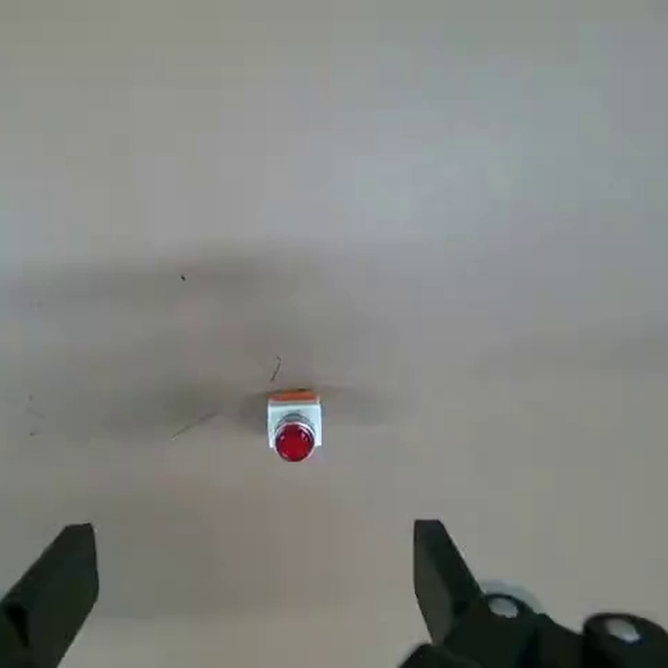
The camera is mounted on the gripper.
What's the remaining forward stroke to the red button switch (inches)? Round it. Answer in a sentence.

Looking down the gripper's axis, the fingertips are behind the red button switch by 7in.

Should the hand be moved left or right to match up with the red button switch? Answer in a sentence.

The side of the gripper that the red button switch is on is the right.

